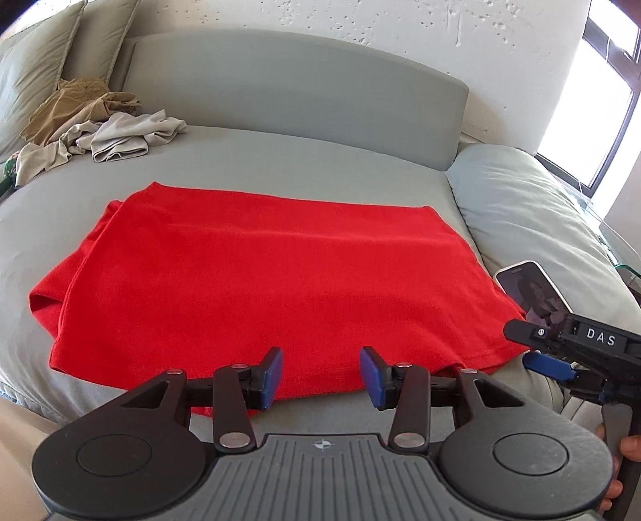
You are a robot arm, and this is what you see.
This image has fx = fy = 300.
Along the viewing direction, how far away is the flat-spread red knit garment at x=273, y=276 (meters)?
0.230
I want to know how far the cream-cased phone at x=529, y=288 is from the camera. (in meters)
0.316
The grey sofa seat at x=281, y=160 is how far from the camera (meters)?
0.459
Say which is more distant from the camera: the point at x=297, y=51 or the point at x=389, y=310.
point at x=297, y=51
